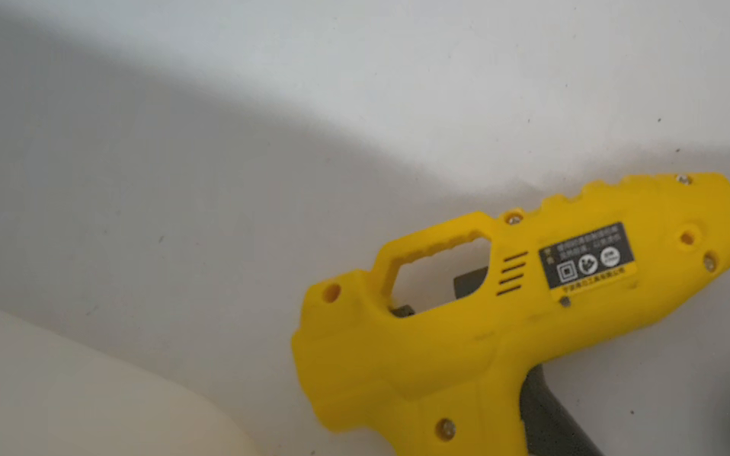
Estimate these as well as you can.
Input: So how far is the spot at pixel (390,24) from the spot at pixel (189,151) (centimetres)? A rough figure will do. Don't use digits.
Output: eight centimetres
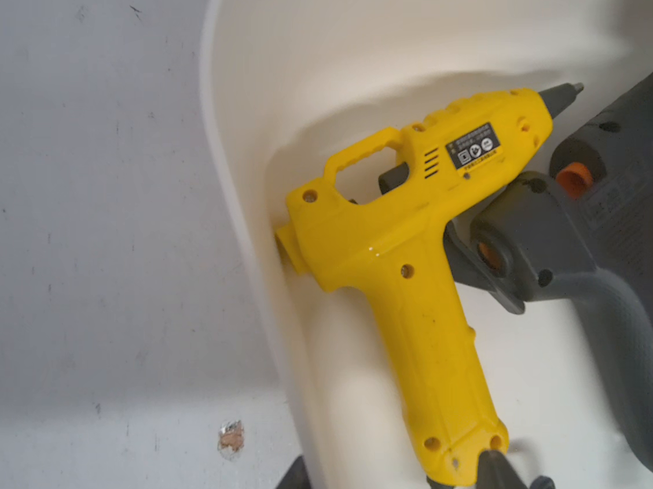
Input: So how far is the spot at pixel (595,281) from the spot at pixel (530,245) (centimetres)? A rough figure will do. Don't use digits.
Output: three centimetres
